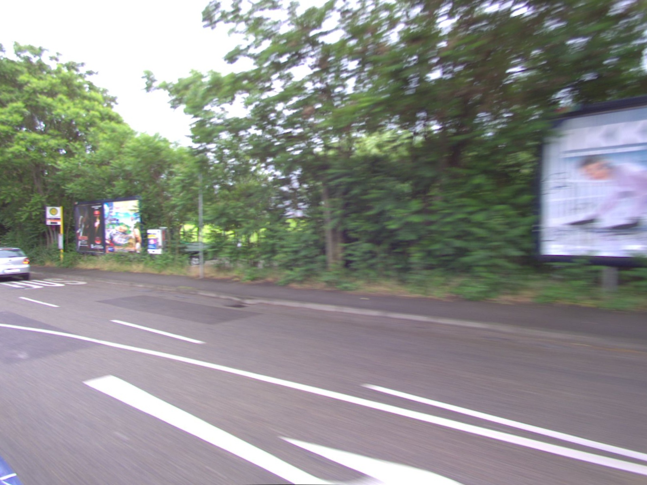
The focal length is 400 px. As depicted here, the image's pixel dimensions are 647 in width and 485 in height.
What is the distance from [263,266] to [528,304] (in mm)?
7320

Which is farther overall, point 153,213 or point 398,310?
point 153,213

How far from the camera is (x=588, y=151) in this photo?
7.68m

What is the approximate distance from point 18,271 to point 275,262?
11.5m

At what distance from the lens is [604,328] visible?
7.53m

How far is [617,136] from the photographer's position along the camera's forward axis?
7.42 m

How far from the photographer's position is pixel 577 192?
307 inches

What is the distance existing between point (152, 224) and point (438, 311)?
13933 millimetres

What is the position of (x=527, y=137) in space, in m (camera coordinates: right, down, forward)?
(3.53, -1.78, 7.28)

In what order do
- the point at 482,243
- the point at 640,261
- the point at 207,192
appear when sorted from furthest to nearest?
the point at 207,192
the point at 482,243
the point at 640,261

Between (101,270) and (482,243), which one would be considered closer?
(482,243)

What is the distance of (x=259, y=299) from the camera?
34.0 feet

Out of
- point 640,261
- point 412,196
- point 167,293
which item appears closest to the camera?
point 640,261

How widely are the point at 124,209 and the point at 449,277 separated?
15504 mm

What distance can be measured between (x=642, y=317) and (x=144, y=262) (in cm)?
1689

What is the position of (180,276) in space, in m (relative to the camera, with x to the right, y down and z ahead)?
(-5.61, 1.29, 15.47)

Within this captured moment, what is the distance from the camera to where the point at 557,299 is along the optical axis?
7.56 meters

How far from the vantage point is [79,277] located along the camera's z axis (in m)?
17.9

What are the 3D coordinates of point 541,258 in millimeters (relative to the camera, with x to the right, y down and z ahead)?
(4223, 309, 8171)

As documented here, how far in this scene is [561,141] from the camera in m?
7.88

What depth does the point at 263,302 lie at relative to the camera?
32.3 ft

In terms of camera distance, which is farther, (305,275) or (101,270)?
(101,270)

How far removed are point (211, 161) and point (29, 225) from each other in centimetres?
1725
